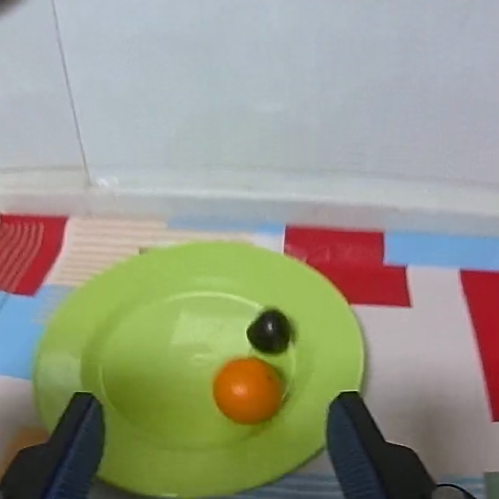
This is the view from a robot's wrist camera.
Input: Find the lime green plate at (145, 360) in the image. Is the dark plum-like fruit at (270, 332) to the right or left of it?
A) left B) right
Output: B
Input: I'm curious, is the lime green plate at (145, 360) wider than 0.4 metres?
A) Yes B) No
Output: B
